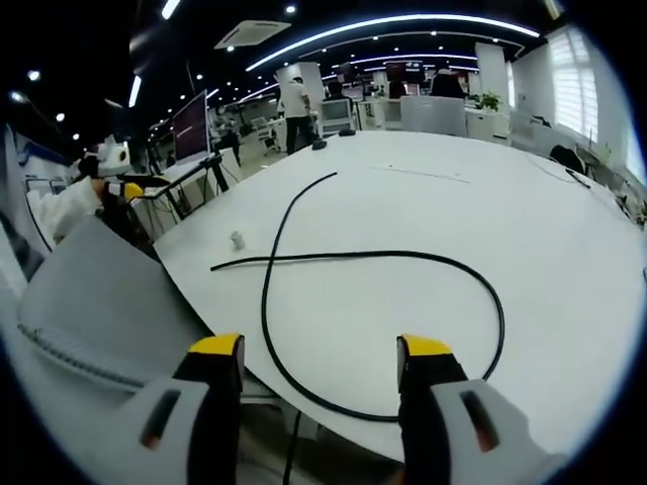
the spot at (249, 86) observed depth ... 4458 mm
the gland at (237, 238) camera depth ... 391 mm
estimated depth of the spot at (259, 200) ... 564 mm
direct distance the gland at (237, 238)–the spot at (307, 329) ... 244 mm
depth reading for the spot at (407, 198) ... 419 mm
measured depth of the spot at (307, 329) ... 234 mm
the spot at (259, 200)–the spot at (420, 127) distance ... 1139 mm
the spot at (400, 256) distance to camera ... 296 mm
